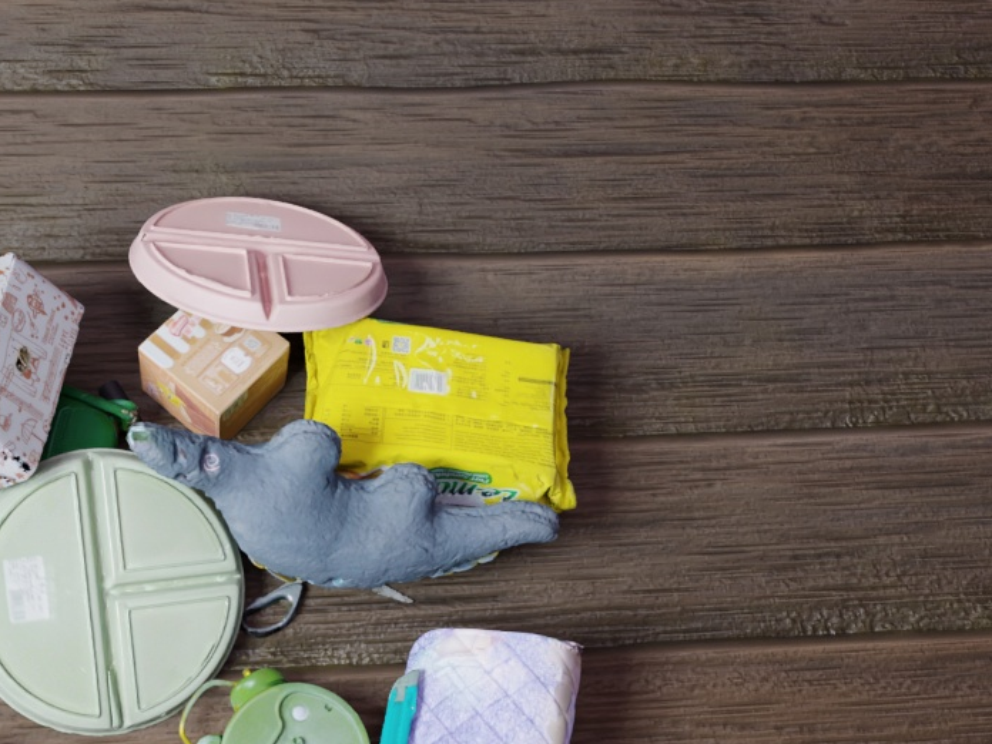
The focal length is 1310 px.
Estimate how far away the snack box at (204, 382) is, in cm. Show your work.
Edges: (138, 346), (286, 381)
Physical span ≈ 13.2 cm
Span in the image = √((286 - 138)² + (381 - 346)²) = 152 px
Depth = focal length × physical span / span in the image = 1310 × 13.2 / 152 = 113.8 cm
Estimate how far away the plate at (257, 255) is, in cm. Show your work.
Edges: (129, 248), (387, 279)
Physical span ≈ 22.9 cm
Span in the image = √((387 - 129)² + (279 - 248)²) = 260 px
Depth = focal length × physical span / span in the image = 1310 × 22.9 / 260 = 115.4 cm
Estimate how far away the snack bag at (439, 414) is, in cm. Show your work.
Edges: (305, 393), (566, 428)
Physical span ≈ 22.7 cm
Span in the image = √((566 - 305)² + (428 - 393)²) = 263 px
Depth = focal length × physical span / span in the image = 1310 × 22.7 / 263 = 113.1 cm
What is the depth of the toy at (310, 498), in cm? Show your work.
Edges: (130, 427), (487, 558)
Physical span ≈ 30.5 cm
Span in the image = √((487 - 130)² + (558 - 427)²) = 380 px
Depth = focal length × physical span / span in the image = 1310 × 30.5 / 380 = 105.1 cm
